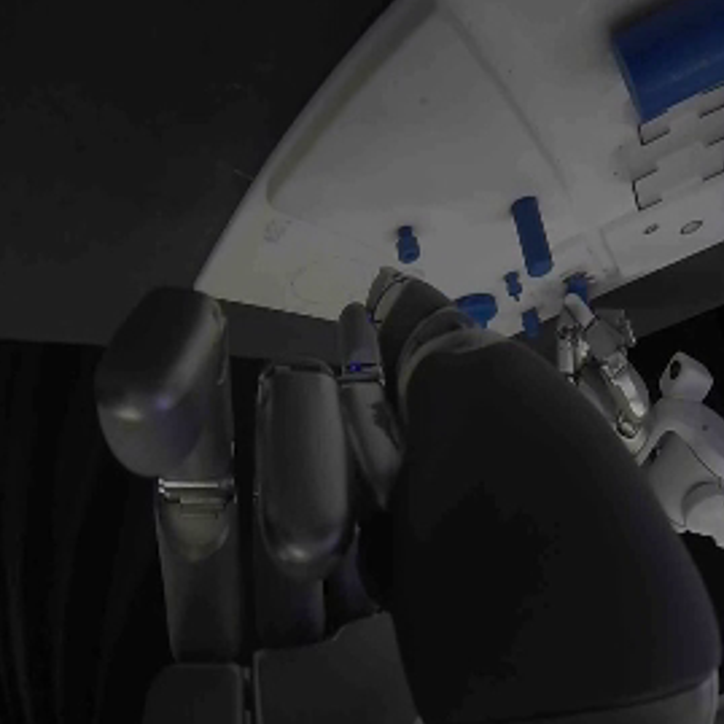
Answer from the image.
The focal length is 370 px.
1. Checking: how far is the spot at pixel (378, 122) from the spot at pixel (569, 25) (m)? Answer in a sentence.
The vector from the spot at pixel (378, 122) to the spot at pixel (569, 25) has a length of 0.086 meters.
2. Compare the spot at pixel (569, 25) with the spot at pixel (222, 122): which one is closer to the camera? Answer in a sentence.
Of the spot at pixel (222, 122) and the spot at pixel (569, 25), the one nearer the lens is the spot at pixel (569, 25).
3. I'd like to know the distance between the spot at pixel (294, 235) and the spot at pixel (399, 141). (in m) Answer in a sentence.
The Euclidean distance from the spot at pixel (294, 235) to the spot at pixel (399, 141) measures 0.093 meters.
